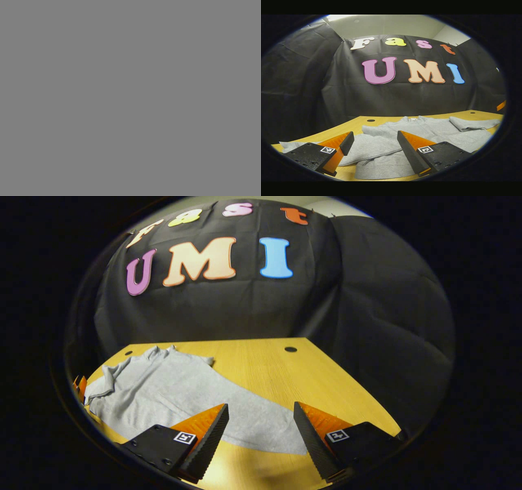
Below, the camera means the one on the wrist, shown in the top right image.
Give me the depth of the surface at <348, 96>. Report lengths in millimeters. roughly 743 millimeters
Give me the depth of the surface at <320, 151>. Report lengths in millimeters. roughly 45 millimeters
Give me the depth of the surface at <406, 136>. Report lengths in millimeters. roughly 121 millimeters
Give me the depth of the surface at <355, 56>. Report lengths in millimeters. roughly 764 millimeters
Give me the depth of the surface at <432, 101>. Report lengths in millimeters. roughly 688 millimeters
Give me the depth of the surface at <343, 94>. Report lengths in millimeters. roughly 738 millimeters
